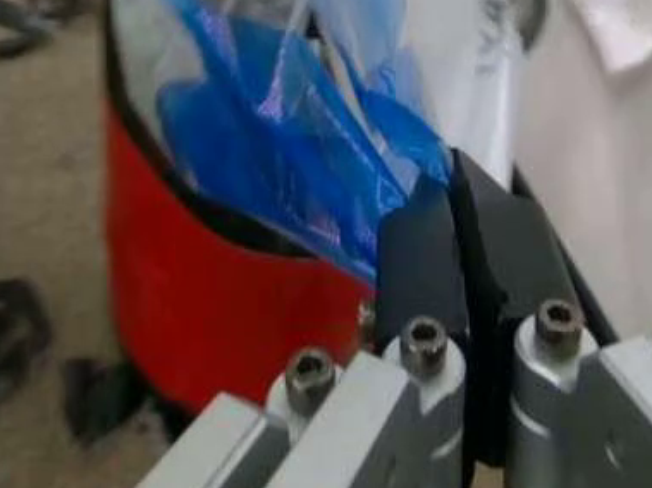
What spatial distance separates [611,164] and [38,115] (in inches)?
18.90

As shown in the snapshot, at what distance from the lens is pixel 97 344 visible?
402 mm

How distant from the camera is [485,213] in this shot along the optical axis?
0.111 meters

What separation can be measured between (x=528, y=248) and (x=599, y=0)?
378mm

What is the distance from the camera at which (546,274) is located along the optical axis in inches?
3.83

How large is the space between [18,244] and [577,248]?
44.9 cm

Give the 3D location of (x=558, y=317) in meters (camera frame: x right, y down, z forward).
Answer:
(0.038, 0.009, 0.088)

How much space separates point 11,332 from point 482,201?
14.41 inches

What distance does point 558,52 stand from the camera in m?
0.484

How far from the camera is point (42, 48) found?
20.40 inches

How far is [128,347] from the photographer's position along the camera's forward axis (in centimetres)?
38.5

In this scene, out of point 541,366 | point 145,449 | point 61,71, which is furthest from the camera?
point 61,71

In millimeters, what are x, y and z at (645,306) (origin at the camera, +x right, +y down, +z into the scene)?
(261, 39, 431)

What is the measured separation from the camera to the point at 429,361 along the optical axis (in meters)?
0.085

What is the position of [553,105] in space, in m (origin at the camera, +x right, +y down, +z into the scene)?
(0.213, -0.097, 0.497)

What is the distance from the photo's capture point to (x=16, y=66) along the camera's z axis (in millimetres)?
501

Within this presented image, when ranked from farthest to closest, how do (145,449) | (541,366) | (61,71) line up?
1. (61,71)
2. (145,449)
3. (541,366)

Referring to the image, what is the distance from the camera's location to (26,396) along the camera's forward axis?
373 mm

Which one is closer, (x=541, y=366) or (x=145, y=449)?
(x=541, y=366)

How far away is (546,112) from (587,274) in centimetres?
11.9

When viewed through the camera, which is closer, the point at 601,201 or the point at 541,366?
the point at 541,366
